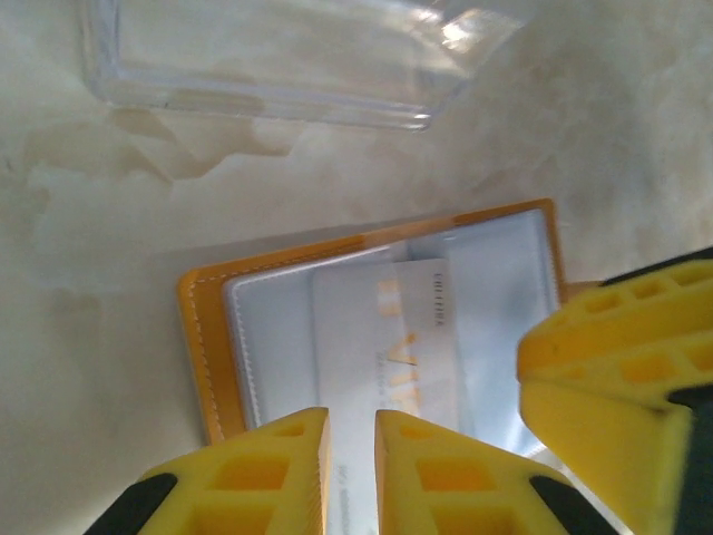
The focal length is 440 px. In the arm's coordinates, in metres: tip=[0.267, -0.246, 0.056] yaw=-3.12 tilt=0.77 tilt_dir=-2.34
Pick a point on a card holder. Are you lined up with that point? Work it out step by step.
Card holder: pixel (206, 334)
Spot straight below the gripper: (284, 399)
Error right in the picture ≈ -0.021 m
Error up in the picture ≈ 0.018 m
Picture right, in the arm's axes = (cos(yaw), sin(yaw)) = (cos(-3.12), sin(-3.12)) = (-1.000, -0.022)
Picture up, in the arm's axes = (-sin(yaw), cos(yaw)) = (0.022, -1.000)
Move = error right × picture right + error up × picture up = -0.021 × (-1.000, -0.022) + 0.018 × (0.022, -1.000) = (0.021, -0.018) m
Target = tip + move = (0.267, -0.246) + (0.021, -0.018) = (0.288, -0.264) m
Distance to move = √(0.021² + (-0.018)²) = 0.028 m
Lined up (within 0.02 m)? 0.028 ≥ 0.02, so no
